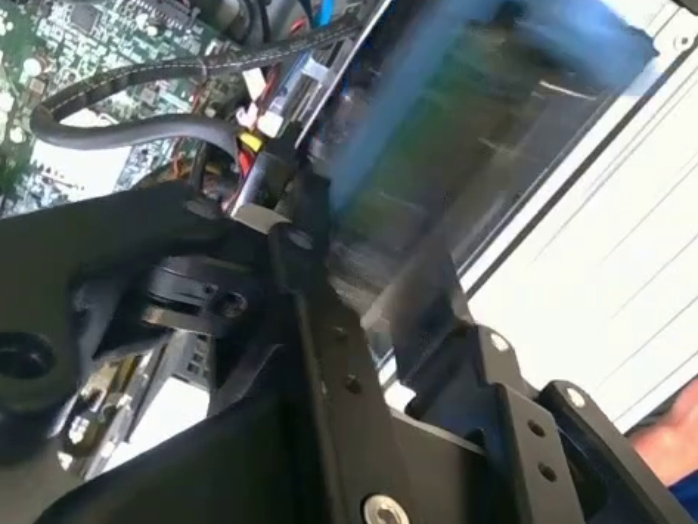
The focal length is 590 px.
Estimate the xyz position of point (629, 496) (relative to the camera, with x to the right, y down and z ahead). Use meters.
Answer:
(0.047, 0.039, 0.097)

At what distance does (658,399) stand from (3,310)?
48.3 centimetres

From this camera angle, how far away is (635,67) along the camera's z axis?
159mm

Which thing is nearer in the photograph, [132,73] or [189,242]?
[189,242]

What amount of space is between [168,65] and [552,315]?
1.053 ft

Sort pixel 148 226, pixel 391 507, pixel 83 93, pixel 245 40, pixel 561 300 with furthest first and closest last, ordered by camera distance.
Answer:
pixel 561 300 > pixel 245 40 > pixel 83 93 > pixel 148 226 > pixel 391 507

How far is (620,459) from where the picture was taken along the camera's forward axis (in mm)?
102

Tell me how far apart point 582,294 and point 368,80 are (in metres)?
0.281

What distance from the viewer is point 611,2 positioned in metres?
0.149

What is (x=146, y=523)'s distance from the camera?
6.0 cm

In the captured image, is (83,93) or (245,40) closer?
(83,93)

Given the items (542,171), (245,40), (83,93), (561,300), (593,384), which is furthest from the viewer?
(593,384)

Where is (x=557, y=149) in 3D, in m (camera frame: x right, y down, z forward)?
(0.062, -0.033, 0.173)

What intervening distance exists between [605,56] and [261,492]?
0.476 feet

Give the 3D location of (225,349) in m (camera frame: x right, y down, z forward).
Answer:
(-0.023, 0.016, 0.108)

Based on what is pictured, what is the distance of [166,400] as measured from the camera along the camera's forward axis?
0.742ft

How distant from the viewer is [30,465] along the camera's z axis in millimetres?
65

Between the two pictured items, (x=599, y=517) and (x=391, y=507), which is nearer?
(x=391, y=507)

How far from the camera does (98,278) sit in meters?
0.082

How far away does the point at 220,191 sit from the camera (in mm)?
280

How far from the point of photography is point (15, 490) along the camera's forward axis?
6.2 centimetres

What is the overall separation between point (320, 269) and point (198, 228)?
2.3cm

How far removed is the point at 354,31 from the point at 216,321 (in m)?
0.120
